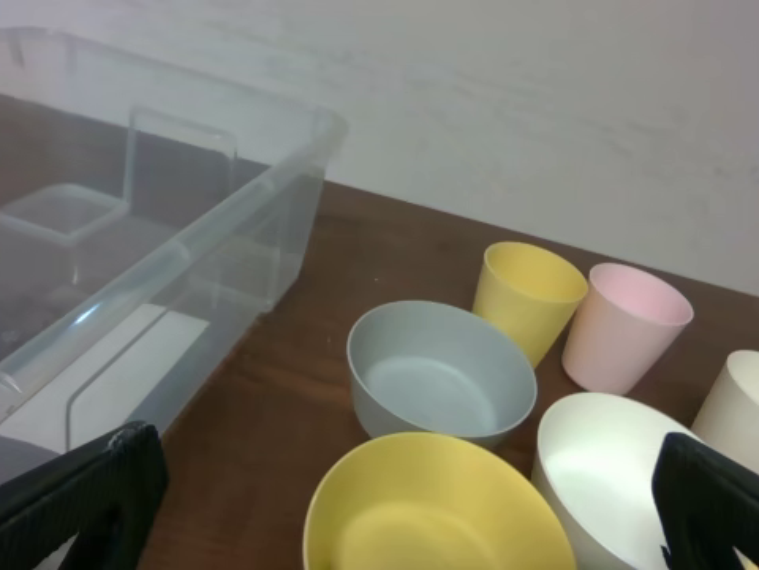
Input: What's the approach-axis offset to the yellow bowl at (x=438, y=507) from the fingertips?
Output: Approximately 12.6 centimeters
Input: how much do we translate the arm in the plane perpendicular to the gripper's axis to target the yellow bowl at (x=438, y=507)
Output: Right: 1.9 centimeters, down: 15.0 centimeters
